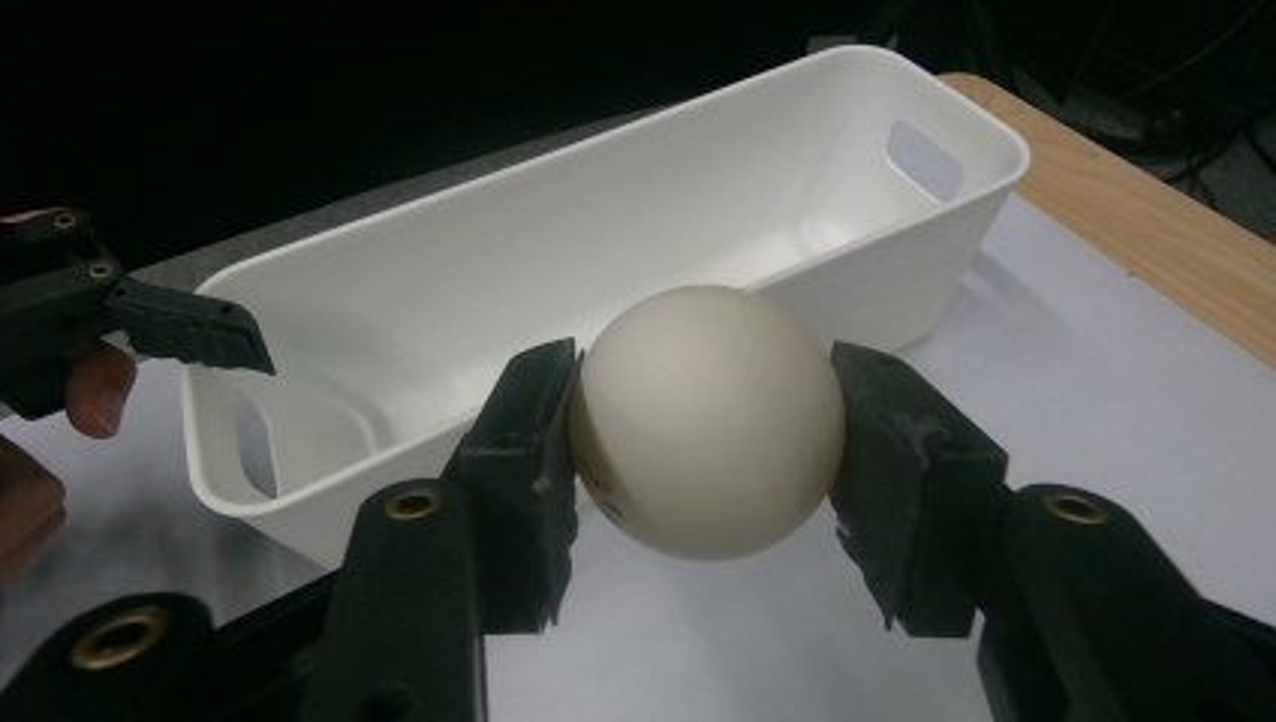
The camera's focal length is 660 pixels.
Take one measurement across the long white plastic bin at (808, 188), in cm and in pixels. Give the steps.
Real size ≈ 27.6 cm
Opposite edges: (190, 452), (1012, 132)
Size in pixels = √((1012 − 190)² + (452 − 132)²) = 882 px
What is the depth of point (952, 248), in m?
0.231
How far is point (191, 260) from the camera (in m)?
1.213
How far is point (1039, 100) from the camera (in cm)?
118.8
